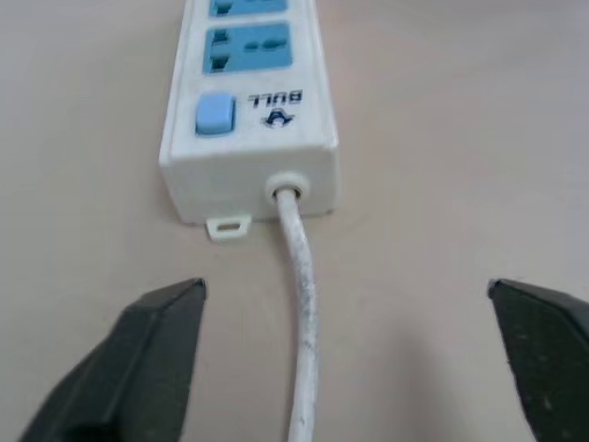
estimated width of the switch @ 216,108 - 1.2 cm
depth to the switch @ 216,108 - 14.6 cm
